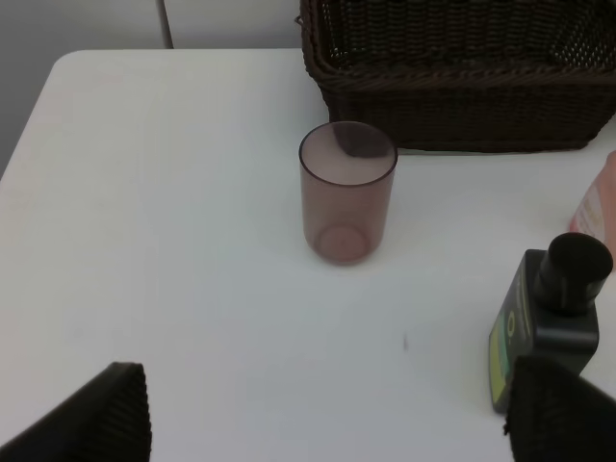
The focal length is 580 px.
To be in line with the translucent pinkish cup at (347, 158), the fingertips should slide 2.5 centimeters to the right.
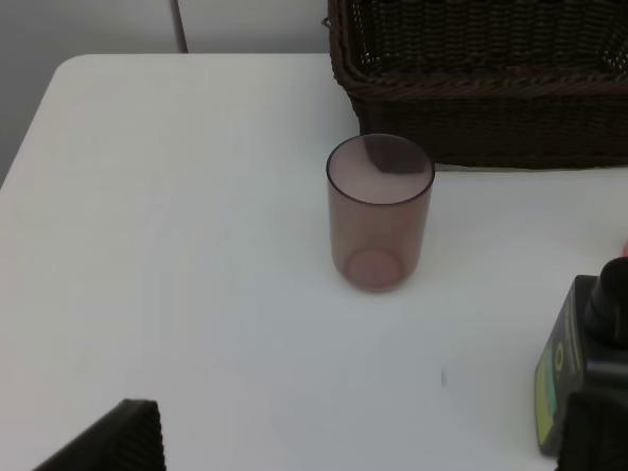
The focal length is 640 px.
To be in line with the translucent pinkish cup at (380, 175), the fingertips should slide 2.3 centimeters to the right.
